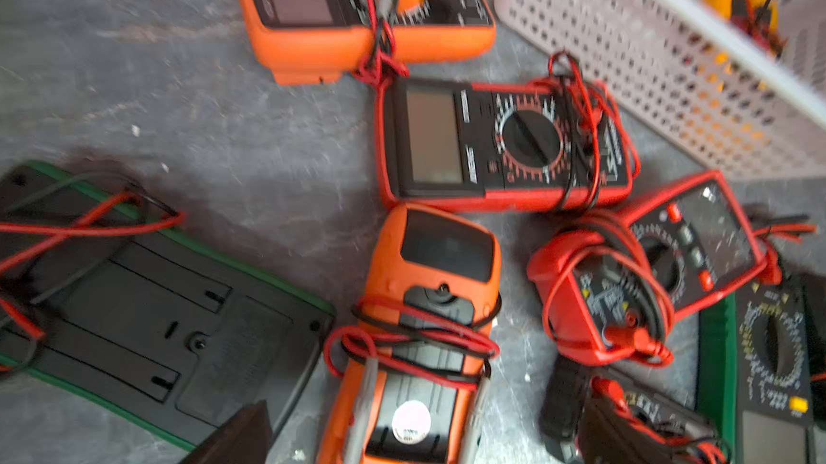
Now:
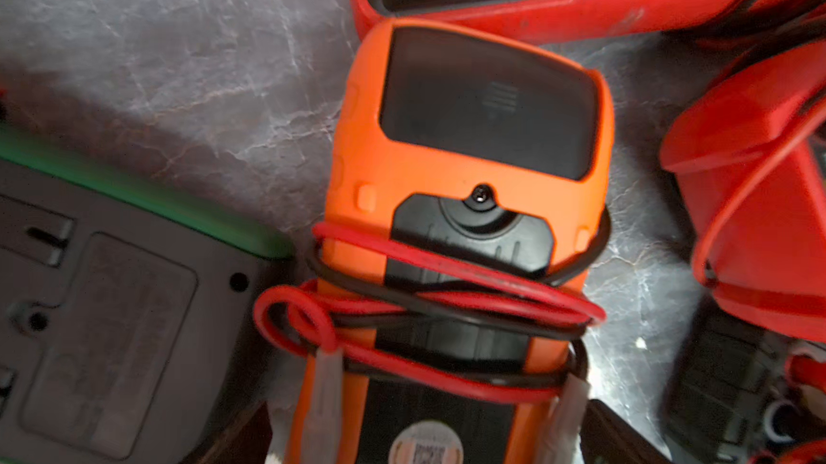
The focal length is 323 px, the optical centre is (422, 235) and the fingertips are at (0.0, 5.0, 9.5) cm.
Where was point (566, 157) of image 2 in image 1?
[480, 272]
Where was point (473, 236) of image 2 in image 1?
[438, 306]
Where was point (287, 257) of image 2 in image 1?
[334, 314]
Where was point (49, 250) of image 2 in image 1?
[214, 303]
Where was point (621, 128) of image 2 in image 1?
[512, 255]
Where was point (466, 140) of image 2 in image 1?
[437, 262]
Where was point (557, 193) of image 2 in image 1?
[476, 288]
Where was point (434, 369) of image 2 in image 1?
[419, 369]
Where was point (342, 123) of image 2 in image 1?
[380, 250]
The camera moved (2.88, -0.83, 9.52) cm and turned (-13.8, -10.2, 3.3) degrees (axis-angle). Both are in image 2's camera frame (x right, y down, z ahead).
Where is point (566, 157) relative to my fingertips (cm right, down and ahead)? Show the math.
Match in image 1: (480, 272)
Lens distortion: small, but non-square pixels can throw off triangulation
Depth ≈ 8.1 cm
Right of the camera = (x - centre x) × depth / focal length = (566 - 422) × 8.1 / 323 = 3.6 cm
Down from the camera = (y - centre y) × depth / focal length = (157 - 235) × 8.1 / 323 = -2.0 cm
Offset = (right, down, depth) - fingertips = (3.6, -2.0, 8.1) - (0.0, 5.0, 9.5) = (3.6, -7.0, -1.4) cm
Is that point where the fingertips would close? no
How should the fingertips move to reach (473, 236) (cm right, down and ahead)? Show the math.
Match in image 1: (438, 306)
Lens distortion: small
With the camera's turn undone = (438, 306) rotated by (13.8, 10.2, -3.3) degrees = (498, 225)
Parallax in x = 498 - 473 = 25 px
Pixels from centre = 498 - 422 = 76 px
Depth = (focal length × move right - pixels from centre × move ahead) / parallax = (323 × 2.88 - 76 × 9.52) / 25 = (930.24 - 723.52) / 25 = 206.72 / 25 = 8.3 cm
Right of the camera = (x - centre x) × depth / focal length = (473 - 422) × 8.3 / 323 = 1.3 cm
Down from the camera = (y - centre y) × depth / focal length = (236 - 235) × 8.3 / 323 = 0.0 cm
Offset = (right, down, depth) - fingertips = (1.3, 0.0, 8.3) - (0.0, 5.0, 9.5) = (1.3, -5.0, -1.2) cm
Is that point where the fingertips would close? no
